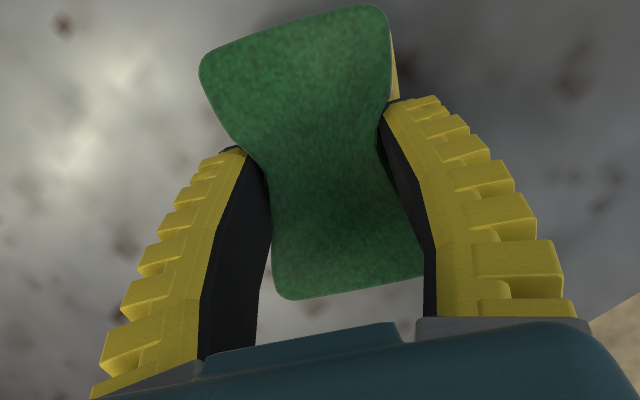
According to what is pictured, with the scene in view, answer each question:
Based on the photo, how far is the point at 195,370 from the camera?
0.218 ft

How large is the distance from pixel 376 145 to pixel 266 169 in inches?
1.47

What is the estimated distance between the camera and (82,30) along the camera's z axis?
6.82 inches

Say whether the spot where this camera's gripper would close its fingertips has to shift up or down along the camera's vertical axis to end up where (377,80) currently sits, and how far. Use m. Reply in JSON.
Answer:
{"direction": "up", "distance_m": 0.024}

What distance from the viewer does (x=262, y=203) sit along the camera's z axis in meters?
0.134

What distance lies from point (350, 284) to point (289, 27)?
0.092 meters

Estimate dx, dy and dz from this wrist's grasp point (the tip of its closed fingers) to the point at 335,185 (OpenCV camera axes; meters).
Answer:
(0.004, 0.008, -0.004)

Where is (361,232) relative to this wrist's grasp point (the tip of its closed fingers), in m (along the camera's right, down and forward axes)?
(0.013, 0.024, 0.001)

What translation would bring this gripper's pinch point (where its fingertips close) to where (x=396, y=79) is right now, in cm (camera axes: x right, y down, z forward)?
(2.6, -3.1, 0.2)

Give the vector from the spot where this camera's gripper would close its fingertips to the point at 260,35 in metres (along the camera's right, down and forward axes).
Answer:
(-0.020, -0.039, -0.017)

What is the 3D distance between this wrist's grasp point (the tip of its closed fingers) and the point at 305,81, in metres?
0.030

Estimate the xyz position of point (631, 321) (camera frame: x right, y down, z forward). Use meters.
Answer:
(0.423, 0.165, 0.533)

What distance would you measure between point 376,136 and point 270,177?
3.8 cm

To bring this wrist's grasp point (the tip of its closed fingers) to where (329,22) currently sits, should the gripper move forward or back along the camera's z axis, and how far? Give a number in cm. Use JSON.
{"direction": "back", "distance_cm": 2.1}

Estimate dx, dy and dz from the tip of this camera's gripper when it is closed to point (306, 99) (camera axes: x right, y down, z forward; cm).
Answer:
(-0.6, -2.0, -1.2)

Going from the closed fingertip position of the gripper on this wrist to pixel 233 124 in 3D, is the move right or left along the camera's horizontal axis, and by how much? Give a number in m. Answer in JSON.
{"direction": "left", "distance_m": 0.030}

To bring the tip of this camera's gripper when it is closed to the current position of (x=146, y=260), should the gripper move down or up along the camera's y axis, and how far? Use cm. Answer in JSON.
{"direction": "down", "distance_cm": 2.8}

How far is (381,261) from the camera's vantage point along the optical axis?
144 millimetres

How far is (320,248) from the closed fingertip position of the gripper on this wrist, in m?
0.031

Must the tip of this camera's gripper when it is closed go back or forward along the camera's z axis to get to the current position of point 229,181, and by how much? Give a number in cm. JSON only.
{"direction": "back", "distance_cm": 1.9}
